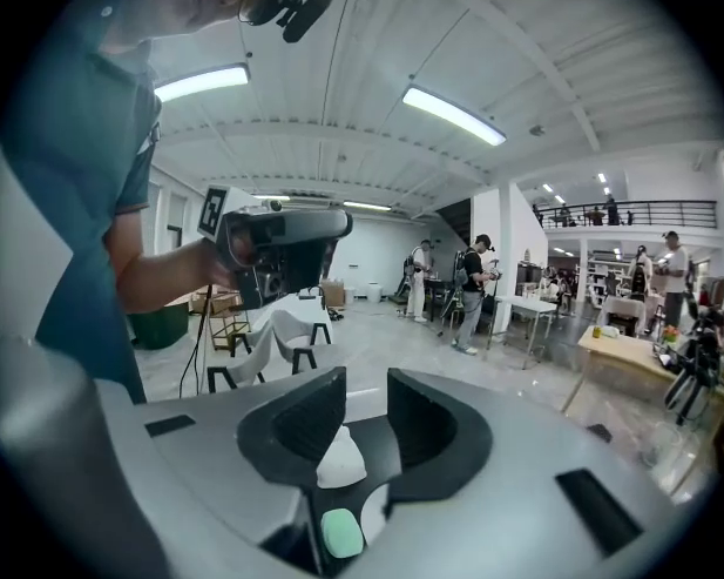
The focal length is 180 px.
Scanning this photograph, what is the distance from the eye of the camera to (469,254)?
190.8 cm

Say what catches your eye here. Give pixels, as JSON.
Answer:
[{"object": "soap", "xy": [342, 533]}]

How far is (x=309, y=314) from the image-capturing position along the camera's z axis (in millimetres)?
2085

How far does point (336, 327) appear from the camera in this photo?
315.5 centimetres

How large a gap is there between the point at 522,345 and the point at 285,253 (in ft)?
9.79

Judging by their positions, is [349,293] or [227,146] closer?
[227,146]

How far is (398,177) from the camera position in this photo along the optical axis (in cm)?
307.6

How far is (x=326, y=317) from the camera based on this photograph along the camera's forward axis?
188.2 cm

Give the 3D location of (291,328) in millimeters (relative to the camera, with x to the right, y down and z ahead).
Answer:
(-581, 321, 1388)

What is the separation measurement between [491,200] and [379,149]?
7.703 feet

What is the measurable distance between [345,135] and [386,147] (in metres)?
0.56

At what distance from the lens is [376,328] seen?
315.6 cm

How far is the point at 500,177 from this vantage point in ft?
6.74

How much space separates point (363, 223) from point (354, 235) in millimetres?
436

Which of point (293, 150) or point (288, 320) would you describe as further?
point (293, 150)

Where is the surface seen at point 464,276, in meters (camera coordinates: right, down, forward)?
(1.262, -0.154, 1.975)

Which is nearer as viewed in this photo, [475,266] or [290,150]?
[475,266]

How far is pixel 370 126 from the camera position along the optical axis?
167.2 cm
